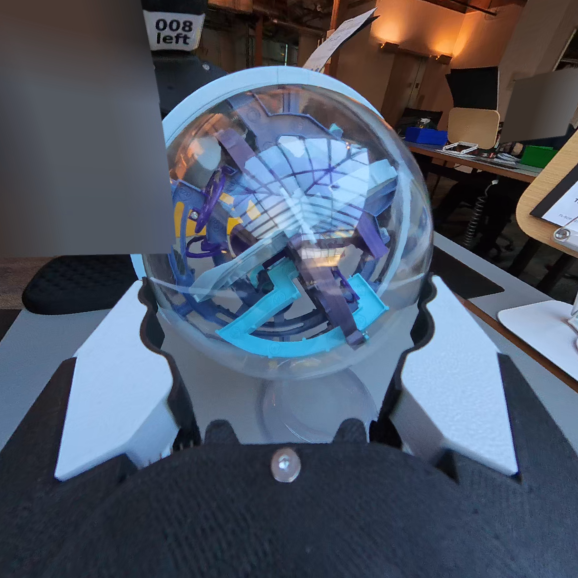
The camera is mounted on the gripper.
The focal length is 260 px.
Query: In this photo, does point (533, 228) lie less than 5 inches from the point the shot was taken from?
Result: No.
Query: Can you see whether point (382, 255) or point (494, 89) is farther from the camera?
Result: Point (494, 89).
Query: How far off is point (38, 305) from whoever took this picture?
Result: 12.0 inches.
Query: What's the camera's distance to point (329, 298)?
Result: 4.0 inches.
